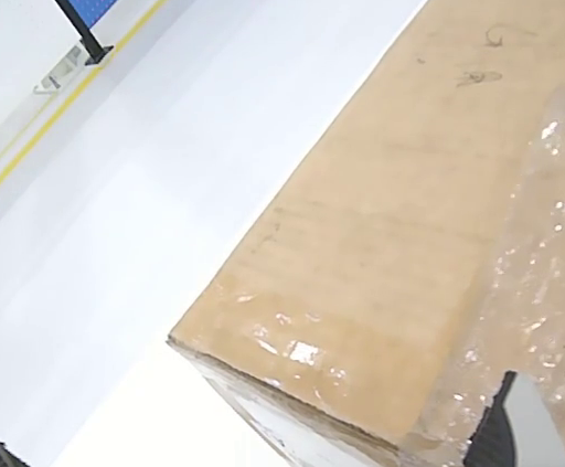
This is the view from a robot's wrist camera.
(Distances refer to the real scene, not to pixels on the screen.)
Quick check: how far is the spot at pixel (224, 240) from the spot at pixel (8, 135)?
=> 1.89m.
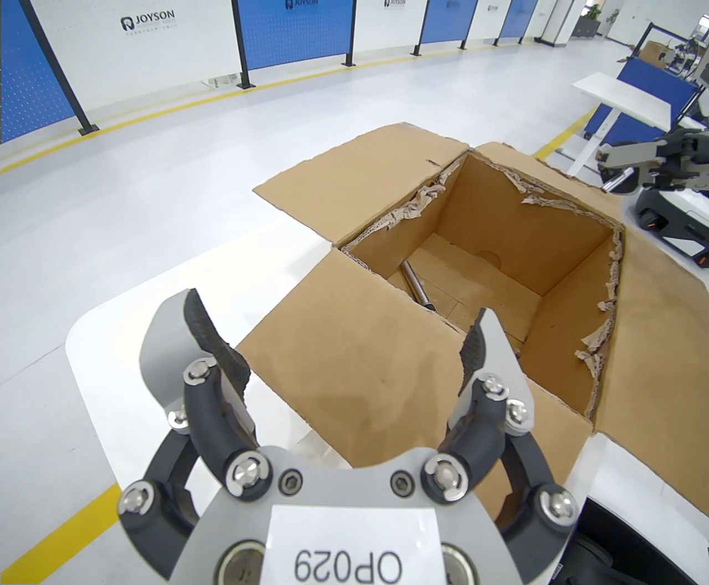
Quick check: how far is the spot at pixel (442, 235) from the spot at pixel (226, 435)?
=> 0.51m.
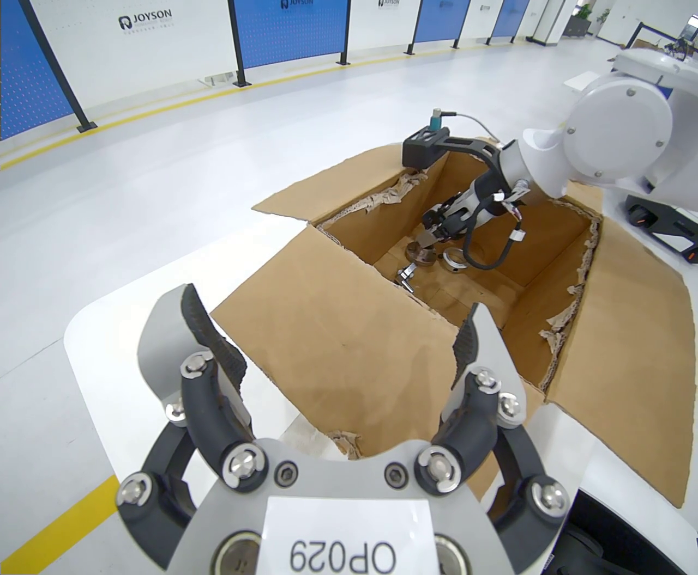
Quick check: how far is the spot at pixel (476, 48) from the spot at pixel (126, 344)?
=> 6.21m.
